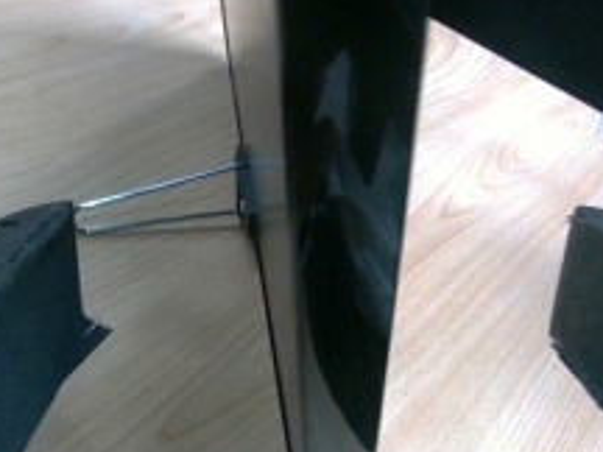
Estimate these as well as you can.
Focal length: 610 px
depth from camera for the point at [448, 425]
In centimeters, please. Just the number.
21.8

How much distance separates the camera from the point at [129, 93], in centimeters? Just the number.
31.4

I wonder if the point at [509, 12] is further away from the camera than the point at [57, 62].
Yep

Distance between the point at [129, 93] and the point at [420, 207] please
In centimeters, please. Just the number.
16.2

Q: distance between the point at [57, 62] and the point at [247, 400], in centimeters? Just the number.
21.7

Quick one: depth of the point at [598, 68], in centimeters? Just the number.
116.6

